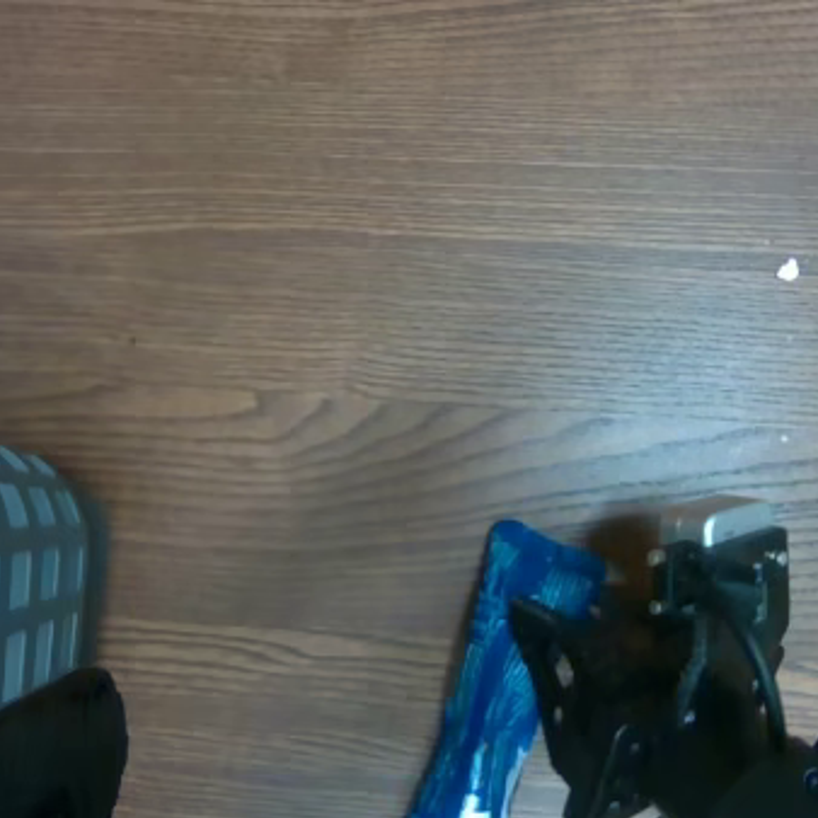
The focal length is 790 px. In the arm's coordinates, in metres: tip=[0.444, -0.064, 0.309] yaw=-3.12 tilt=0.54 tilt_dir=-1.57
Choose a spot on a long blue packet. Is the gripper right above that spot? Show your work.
Long blue packet: pixel (540, 569)
Going straight down, the gripper lands at: (516, 557)
Error right in the picture ≈ 0.012 m
Error up in the picture ≈ -0.004 m
Picture right, in the arm's axes = (cos(yaw), sin(yaw)) = (cos(-3.12), sin(-3.12)) = (-1.000, -0.022)
Picture up, in the arm's axes = (-sin(yaw), cos(yaw)) = (0.022, -1.000)
Move = error right * picture right + error up * picture up = 0.012 * (-1.000, -0.022) + (-0.004) * (0.022, -1.000) = (-0.012, 0.004) m
Target = tip + move = (0.444, -0.064) + (-0.012, 0.004) = (0.432, -0.060) m
Length of the move = sqrt((-0.012)^2 + 0.004^2) = 0.013 m
Lined up (within 0.02 m)? 0.013 < 0.02, so yes
